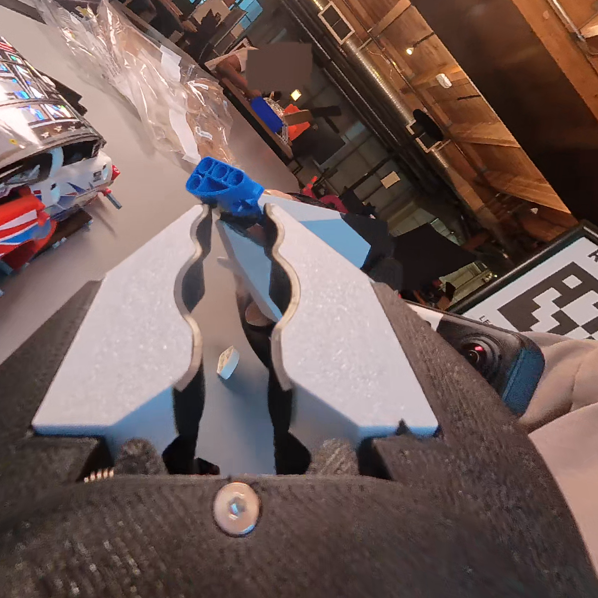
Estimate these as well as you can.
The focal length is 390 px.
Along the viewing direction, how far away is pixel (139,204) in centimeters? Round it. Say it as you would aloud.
Thirty-four centimetres
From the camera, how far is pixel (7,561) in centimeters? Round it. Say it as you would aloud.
Five centimetres
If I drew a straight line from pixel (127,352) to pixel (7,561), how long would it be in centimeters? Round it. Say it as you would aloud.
Four centimetres
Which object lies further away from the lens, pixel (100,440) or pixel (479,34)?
Pixel (479,34)
